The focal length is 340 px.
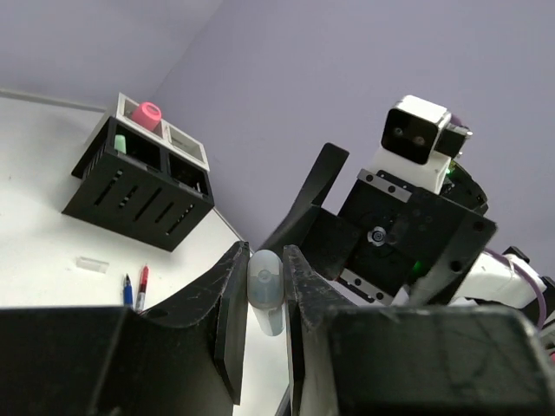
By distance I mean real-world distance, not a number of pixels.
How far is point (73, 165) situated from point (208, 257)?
0.292 metres

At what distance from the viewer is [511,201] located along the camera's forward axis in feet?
2.267

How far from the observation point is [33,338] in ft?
0.109

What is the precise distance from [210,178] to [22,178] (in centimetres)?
45.9

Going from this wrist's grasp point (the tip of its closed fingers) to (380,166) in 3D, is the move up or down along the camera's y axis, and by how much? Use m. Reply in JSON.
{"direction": "up", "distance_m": 0.054}

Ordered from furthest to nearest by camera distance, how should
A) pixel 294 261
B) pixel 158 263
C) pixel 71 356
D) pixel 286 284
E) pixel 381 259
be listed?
pixel 158 263
pixel 381 259
pixel 294 261
pixel 286 284
pixel 71 356

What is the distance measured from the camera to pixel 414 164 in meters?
0.269

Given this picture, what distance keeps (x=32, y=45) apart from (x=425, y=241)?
2.333 feet

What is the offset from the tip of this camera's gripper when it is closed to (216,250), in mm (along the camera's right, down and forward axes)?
(-130, 65, 574)

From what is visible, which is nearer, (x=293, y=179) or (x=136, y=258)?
(x=136, y=258)

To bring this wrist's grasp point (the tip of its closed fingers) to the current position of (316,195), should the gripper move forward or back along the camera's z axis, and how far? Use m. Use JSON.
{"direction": "forward", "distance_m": 0.105}

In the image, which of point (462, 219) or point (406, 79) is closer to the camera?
point (462, 219)

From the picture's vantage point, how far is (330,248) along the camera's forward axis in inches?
10.74

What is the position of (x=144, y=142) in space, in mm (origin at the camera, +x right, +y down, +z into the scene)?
(-224, -116, 558)

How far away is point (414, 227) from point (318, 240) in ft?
0.243

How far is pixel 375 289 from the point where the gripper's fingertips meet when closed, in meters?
0.147

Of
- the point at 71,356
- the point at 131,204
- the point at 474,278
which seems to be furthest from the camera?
the point at 131,204

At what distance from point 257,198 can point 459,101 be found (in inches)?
19.68

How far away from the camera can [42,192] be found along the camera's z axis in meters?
0.491

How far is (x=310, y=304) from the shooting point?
8.1 cm

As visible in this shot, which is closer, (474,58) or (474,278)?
(474,278)

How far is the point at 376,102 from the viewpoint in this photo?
74.5 centimetres

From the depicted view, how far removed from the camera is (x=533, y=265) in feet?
2.278

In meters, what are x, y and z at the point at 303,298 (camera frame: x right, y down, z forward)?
(0.006, 0.021, 0.085)

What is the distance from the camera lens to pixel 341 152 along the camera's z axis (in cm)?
27.0

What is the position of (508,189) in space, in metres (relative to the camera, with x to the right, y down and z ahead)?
(0.469, -0.048, 0.690)

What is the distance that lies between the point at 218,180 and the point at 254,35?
0.367 m
